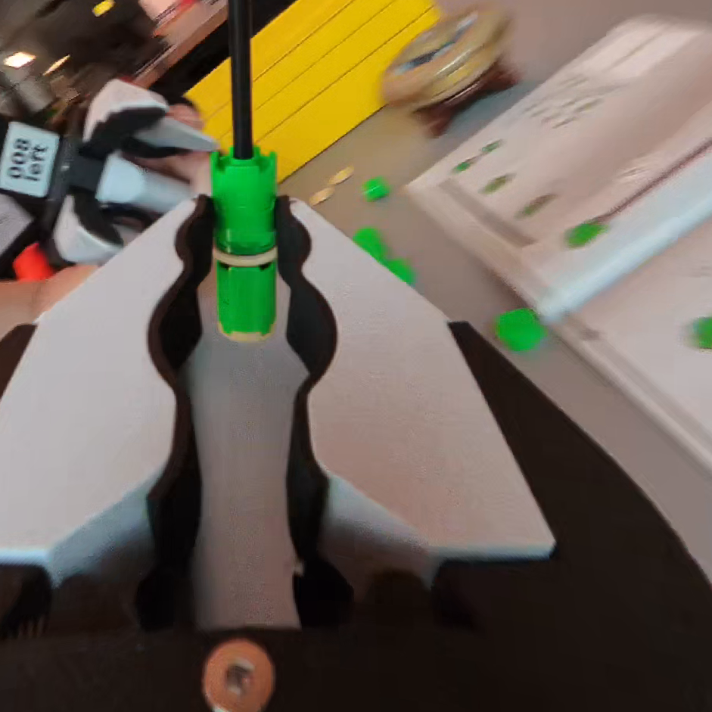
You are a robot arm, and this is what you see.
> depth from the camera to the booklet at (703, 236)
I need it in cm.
Around 27 cm
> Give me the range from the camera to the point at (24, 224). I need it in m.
Around 0.88 m
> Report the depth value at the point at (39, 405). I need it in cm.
Around 8 cm
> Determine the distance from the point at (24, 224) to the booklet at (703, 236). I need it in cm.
Around 92 cm
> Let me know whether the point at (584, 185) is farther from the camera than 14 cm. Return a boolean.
True
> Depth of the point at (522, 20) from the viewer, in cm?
Around 51 cm
